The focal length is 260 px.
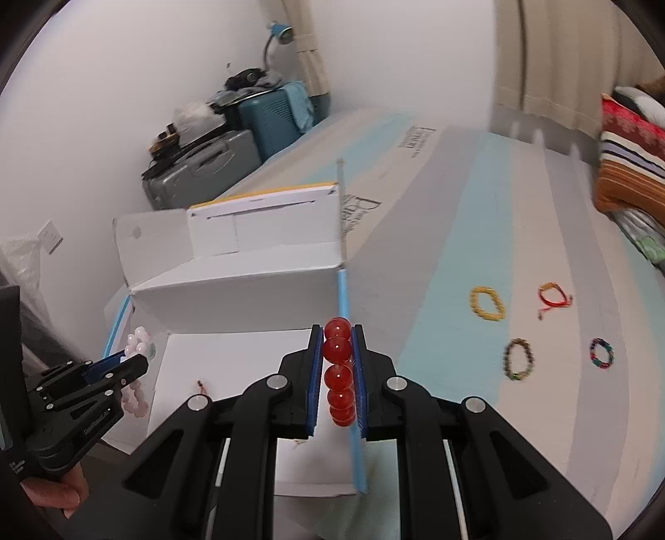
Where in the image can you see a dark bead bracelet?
(518,358)

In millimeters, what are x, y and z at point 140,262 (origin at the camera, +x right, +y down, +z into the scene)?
(-333, -14, 334)

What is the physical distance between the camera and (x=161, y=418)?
0.897 ft

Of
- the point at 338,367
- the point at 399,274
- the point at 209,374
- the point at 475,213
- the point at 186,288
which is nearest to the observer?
the point at 338,367

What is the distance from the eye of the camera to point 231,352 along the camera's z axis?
35.2 cm

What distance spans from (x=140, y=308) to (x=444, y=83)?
128.1 cm

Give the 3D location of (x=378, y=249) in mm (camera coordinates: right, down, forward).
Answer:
(74, -41, 481)

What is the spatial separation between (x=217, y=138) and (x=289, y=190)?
2.083 feet

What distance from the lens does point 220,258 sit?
18.29 inches

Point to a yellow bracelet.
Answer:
(486,308)

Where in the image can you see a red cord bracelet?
[554, 296]

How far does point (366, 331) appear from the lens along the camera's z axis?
35.8cm

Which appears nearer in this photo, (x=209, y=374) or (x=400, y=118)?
(x=209, y=374)

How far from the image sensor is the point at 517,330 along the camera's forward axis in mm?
316

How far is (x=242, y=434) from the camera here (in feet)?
0.165

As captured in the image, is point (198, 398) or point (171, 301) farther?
point (171, 301)

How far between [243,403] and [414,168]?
2.624ft

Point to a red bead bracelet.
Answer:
[338, 350]

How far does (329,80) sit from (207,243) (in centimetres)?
108.9

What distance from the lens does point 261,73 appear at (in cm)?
85.7

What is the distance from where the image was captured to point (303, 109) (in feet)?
3.365
